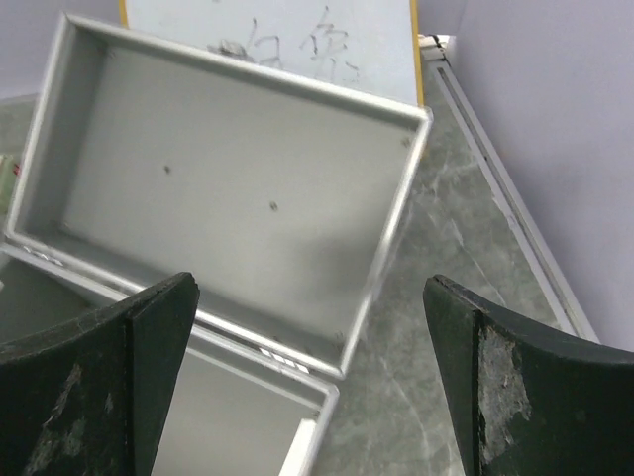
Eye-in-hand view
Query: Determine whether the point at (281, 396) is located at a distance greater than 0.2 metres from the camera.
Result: Yes
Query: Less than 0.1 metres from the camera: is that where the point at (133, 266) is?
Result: No
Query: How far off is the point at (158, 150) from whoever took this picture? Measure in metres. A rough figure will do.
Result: Roughly 0.28 metres
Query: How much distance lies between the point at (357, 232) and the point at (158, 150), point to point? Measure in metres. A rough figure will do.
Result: Roughly 0.16 metres
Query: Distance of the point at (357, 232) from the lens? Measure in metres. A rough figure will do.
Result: Roughly 0.25 metres
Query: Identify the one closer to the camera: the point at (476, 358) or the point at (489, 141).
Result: The point at (476, 358)
